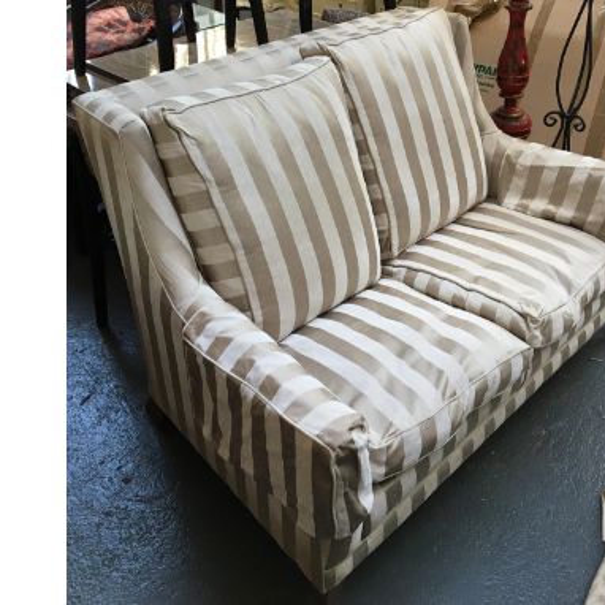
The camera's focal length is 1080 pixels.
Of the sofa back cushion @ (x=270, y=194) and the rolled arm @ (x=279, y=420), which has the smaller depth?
The rolled arm
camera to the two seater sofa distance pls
About 2.47 m
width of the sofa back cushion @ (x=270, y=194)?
About 0.52 m
